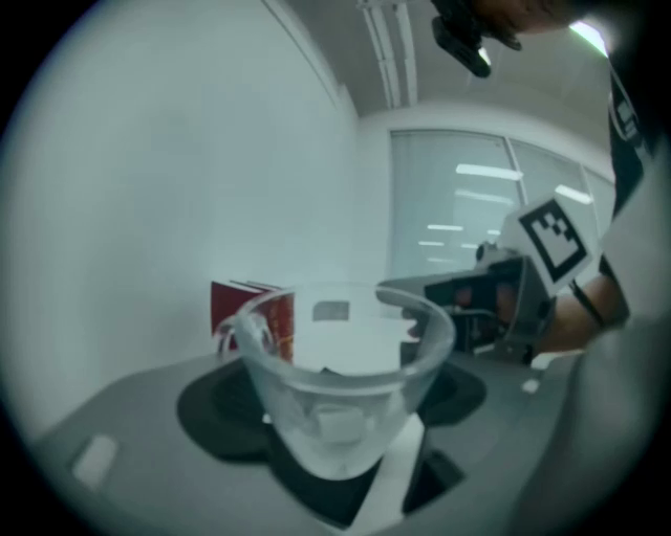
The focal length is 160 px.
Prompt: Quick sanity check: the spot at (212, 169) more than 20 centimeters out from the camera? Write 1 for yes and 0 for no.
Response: 1

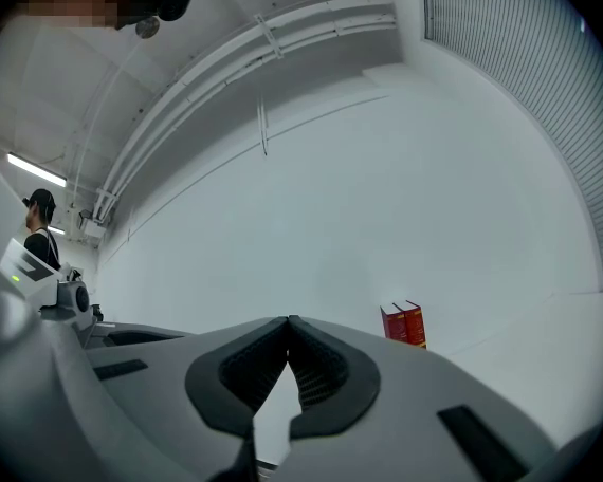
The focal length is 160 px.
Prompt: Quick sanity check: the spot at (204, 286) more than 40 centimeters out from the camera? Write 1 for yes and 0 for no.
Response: 1

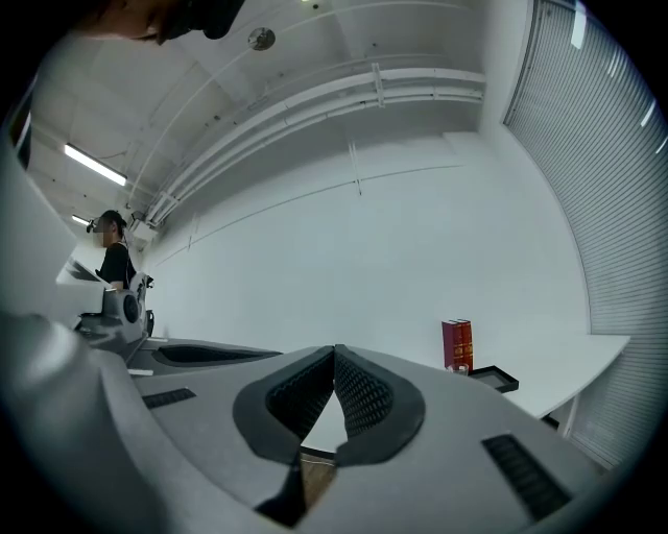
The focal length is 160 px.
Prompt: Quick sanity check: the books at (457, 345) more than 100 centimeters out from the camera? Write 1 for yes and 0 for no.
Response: 0

